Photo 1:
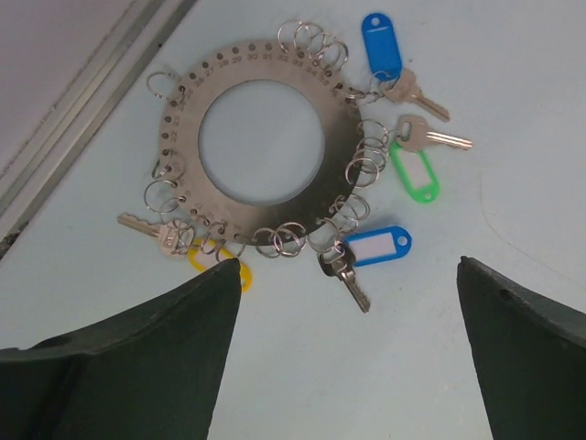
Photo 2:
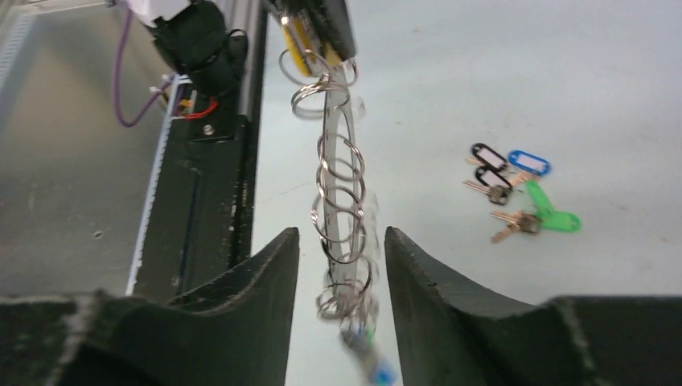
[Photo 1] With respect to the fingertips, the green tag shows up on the right side of the frame.
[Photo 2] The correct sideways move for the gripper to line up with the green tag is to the right.
